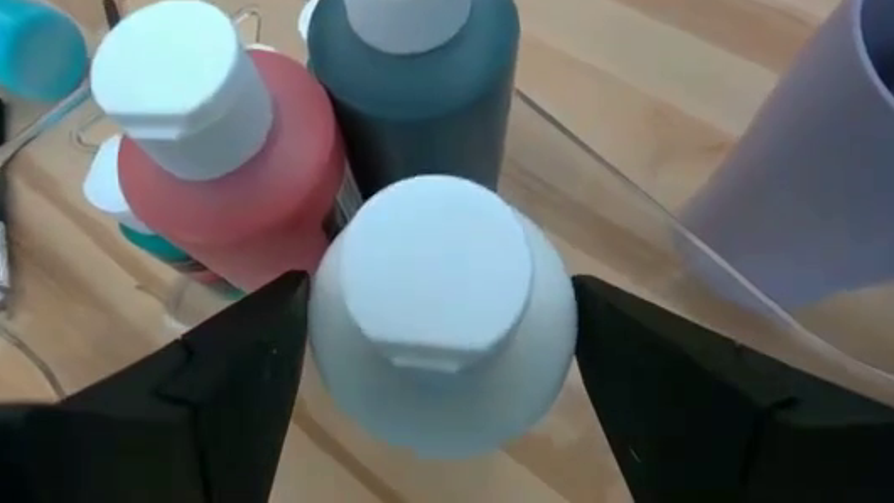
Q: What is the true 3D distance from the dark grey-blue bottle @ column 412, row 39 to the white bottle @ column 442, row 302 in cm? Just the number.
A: 6.1
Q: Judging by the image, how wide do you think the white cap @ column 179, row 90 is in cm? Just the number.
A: 3.4
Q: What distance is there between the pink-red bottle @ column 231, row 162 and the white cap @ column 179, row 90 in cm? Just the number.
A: 2.0
